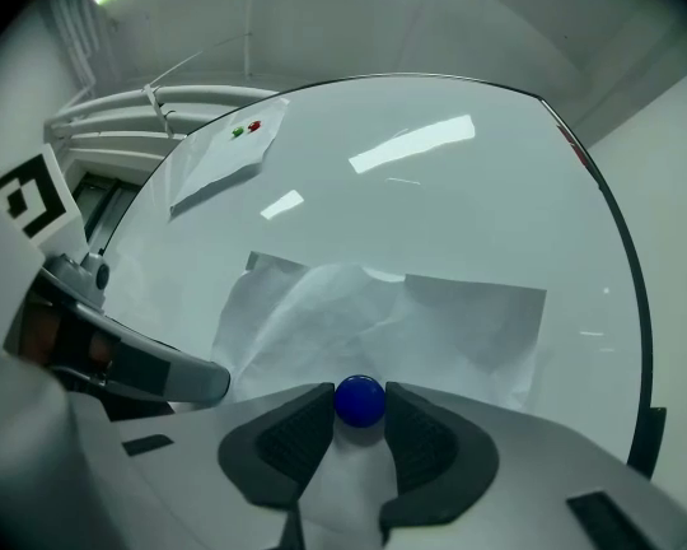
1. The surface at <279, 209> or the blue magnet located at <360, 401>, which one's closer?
The blue magnet located at <360, 401>.
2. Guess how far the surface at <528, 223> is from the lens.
11.4 centimeters.
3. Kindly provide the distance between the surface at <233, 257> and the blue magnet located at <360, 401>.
16.4 centimeters.
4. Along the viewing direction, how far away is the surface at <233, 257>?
17.4 centimeters.
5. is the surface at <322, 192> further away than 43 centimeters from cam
No.
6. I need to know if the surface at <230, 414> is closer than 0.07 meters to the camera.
No.
